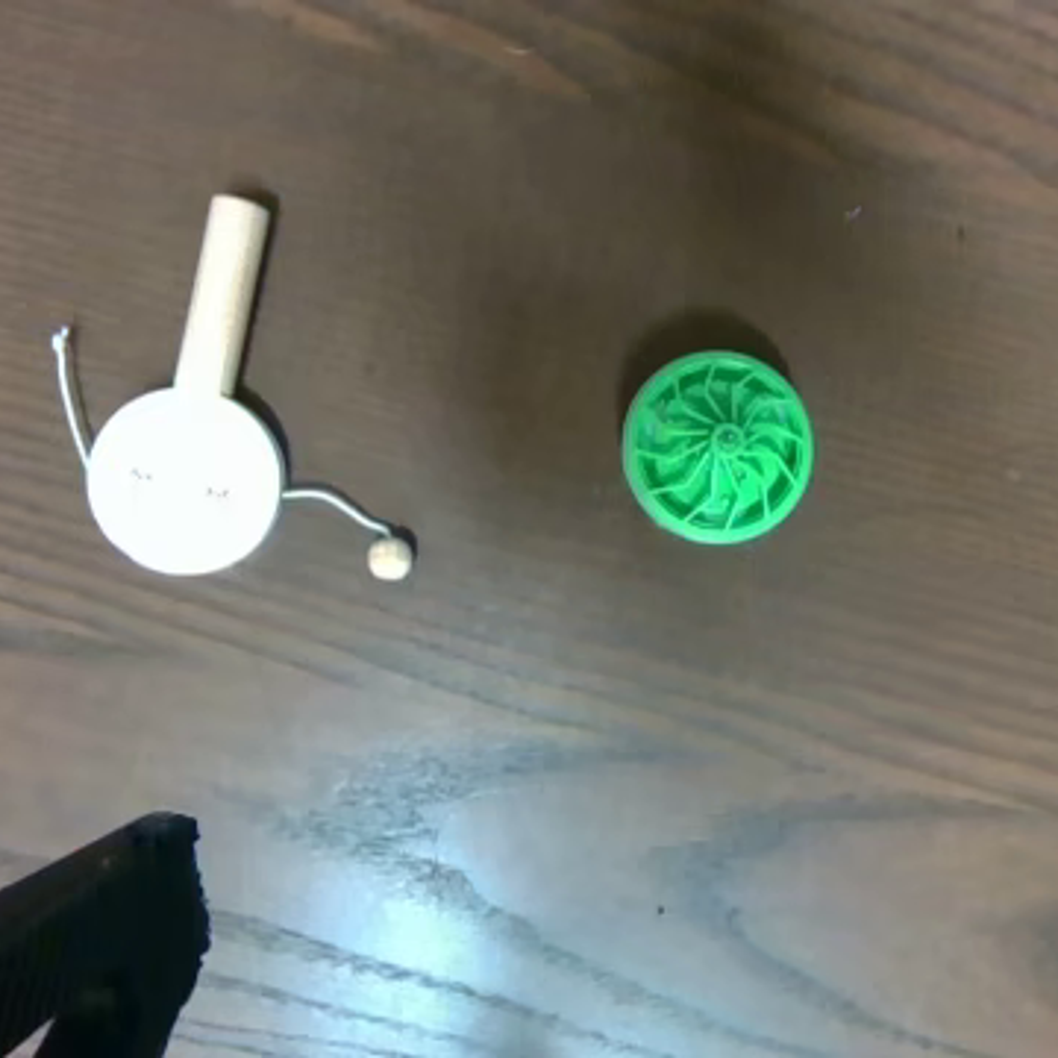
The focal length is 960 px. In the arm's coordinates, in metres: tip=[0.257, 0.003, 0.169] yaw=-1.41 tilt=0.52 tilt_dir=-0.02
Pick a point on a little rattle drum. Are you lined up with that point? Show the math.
Little rattle drum: pixel (183, 459)
Going straight down, the gripper lands at: (574, 681)
Error right in the image ~ -0.107 m
Error up in the image ~ 0.060 m
Image right, in the arm's axes = (cos(yaw), sin(yaw)) = (cos(-1.41), sin(-1.41)) = (0.160, -0.987)
Image up, in the arm's axes = (-sin(yaw), cos(yaw)) = (0.987, 0.160)
Move = error right * image right + error up * image up = -0.107 * (0.160, -0.987) + 0.060 * (0.987, 0.160) = (0.042, 0.115) m
Target = tip + move = (0.257, 0.003) + (0.042, 0.115) = (0.299, 0.118) m
Distance to move = sqrt(0.042**2 + 0.115**2) = 0.122 m
Lined up (within 0.02 m)? 0.122 >= 0.02, so no
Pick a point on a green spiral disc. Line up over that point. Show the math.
Green spiral disc: pixel (718, 436)
Going straight down, the gripper lands at: (574, 681)
Error right in the image ~ 0.035 m
Error up in the image ~ 0.067 m
Image right, in the arm's axes = (cos(yaw), sin(yaw)) = (cos(-1.41), sin(-1.41)) = (0.160, -0.987)
Image up, in the arm's axes = (-sin(yaw), cos(yaw)) = (0.987, 0.160)
Move = error right * image right + error up * image up = 0.035 * (0.160, -0.987) + 0.067 * (0.987, 0.160) = (0.072, -0.024) m
Target = tip + move = (0.257, 0.003) + (0.072, -0.024) = (0.329, -0.021) m
Distance to move = sqrt(0.072**2 + (-0.024)**2) = 0.076 m
Lined up before the move (within 0.02 m)? 0.076 >= 0.02, so no
